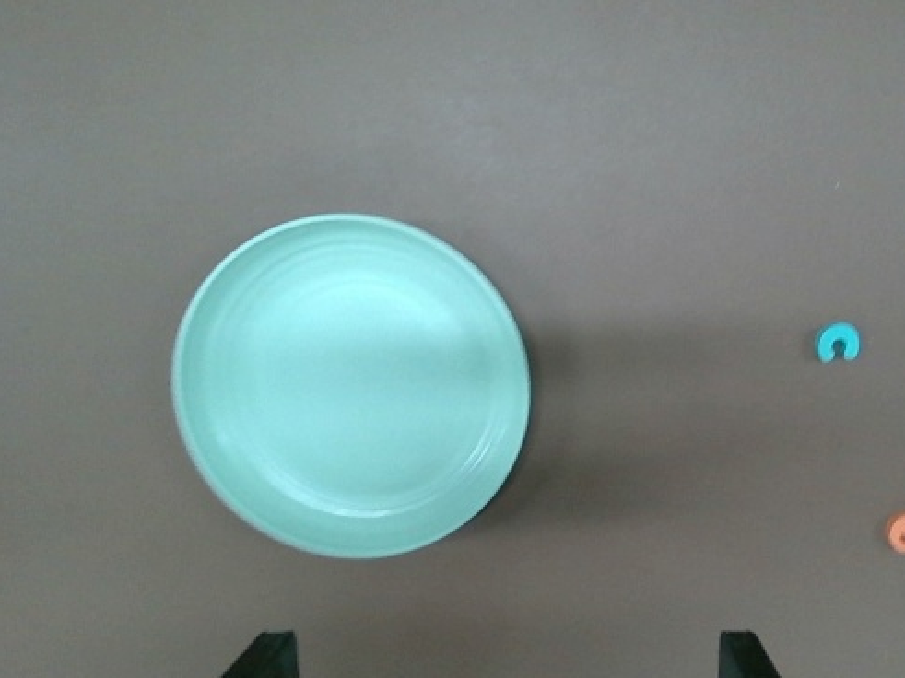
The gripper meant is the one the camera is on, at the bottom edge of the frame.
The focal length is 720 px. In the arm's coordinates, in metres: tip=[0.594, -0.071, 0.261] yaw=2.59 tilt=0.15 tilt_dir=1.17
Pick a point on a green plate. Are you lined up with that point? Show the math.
Green plate: at (351, 367)
Going straight down, the gripper lands at: (526, 388)
Gap right in the image ≈ -0.102 m
Gap up in the image ≈ 0.010 m
Image right, in the arm's axes = (cos(yaw), sin(yaw)) = (cos(2.59), sin(2.59)) = (-0.852, 0.524)
Image up, in the arm's axes = (-sin(yaw), cos(yaw)) = (-0.524, -0.852)
Move = gap right × image right + gap up × image up = -0.102 × (-0.852, 0.524) + 0.010 × (-0.524, -0.852) = (0.082, -0.062) m
Goal = tip + move = (0.594, -0.071) + (0.082, -0.062) = (0.676, -0.133) m
Distance to move = √(0.082² + (-0.062)²) = 0.103 m
Lined up (within 0.02 m)? 0.103 ≥ 0.02, so no
